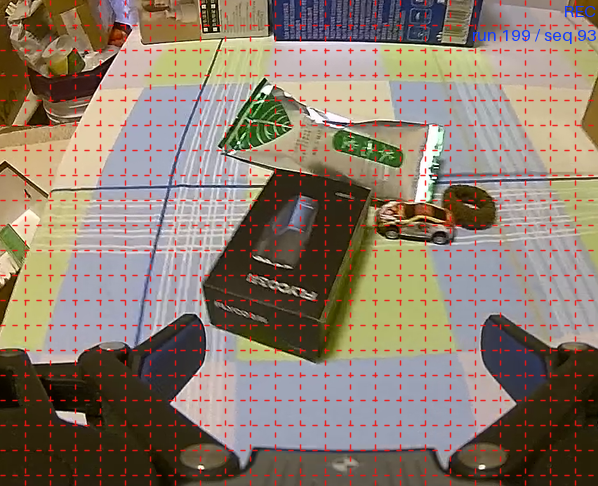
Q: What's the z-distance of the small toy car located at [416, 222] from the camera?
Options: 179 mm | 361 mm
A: 361 mm
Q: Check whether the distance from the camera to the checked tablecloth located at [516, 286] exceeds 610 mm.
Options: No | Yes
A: No
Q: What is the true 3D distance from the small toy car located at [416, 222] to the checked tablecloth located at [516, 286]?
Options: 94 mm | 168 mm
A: 94 mm
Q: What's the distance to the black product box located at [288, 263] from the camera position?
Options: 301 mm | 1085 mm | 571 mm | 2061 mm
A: 301 mm
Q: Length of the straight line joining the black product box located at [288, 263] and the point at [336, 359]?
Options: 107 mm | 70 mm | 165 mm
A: 70 mm
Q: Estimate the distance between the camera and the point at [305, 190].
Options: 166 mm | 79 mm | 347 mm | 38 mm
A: 347 mm
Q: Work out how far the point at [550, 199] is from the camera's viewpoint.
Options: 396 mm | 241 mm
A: 396 mm
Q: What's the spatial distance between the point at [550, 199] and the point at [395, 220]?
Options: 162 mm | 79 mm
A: 162 mm
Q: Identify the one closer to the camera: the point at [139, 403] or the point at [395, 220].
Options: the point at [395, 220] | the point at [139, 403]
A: the point at [139, 403]
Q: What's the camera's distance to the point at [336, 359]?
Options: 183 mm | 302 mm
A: 302 mm
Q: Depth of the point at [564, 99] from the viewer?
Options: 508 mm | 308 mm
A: 508 mm
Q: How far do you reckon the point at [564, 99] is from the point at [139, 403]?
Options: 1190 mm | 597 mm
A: 597 mm
